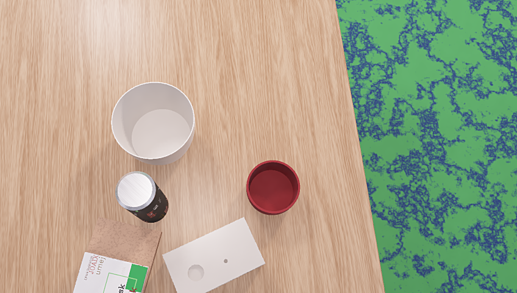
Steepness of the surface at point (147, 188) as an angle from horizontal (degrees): 0
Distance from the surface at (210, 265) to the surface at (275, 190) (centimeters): 17
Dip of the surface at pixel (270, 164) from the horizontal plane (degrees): 85
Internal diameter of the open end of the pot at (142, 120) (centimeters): 12
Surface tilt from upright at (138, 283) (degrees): 82
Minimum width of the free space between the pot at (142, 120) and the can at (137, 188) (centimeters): 3
